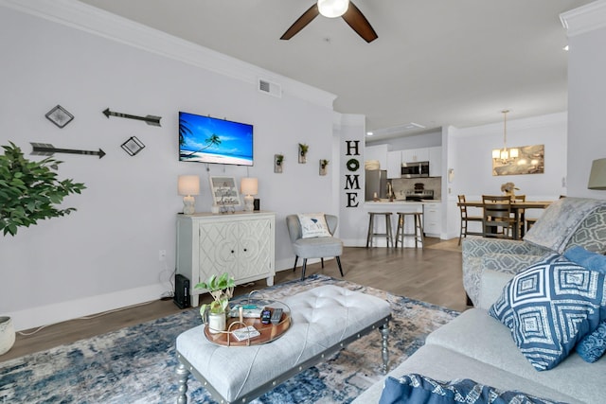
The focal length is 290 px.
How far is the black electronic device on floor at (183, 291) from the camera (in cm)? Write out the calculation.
Endpoints: (181, 274), (181, 308)
Real span: about 32.9 cm
Span in pixels = 308 - 274 = 34 px
Depth = focal length * real span / span in pixels = 290 * 32.9 / 34 = 280.6 cm
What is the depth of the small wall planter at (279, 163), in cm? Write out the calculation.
Endpoints: (279, 154), (278, 173)
Real span: about 26.9 cm
Span in pixels = sqrt((279 - 278)^2 + (173 - 154)^2) = 19 px
Depth = focal length * real span / span in pixels = 290 * 26.9 / 19 = 410.6 cm
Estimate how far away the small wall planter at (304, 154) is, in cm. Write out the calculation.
Endpoints: (303, 143), (303, 163)
Real span: about 30.5 cm
Span in pixels = 163 - 143 = 20 px
Depth = focal length * real span / span in pixels = 290 * 30.5 / 20 = 442.2 cm
